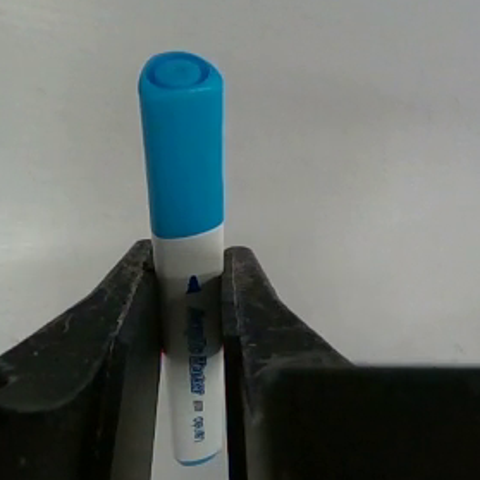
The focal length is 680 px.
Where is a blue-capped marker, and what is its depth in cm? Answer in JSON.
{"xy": [181, 86], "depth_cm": 10.7}
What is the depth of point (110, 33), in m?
0.280
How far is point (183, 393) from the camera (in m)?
0.139
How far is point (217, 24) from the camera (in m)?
0.312
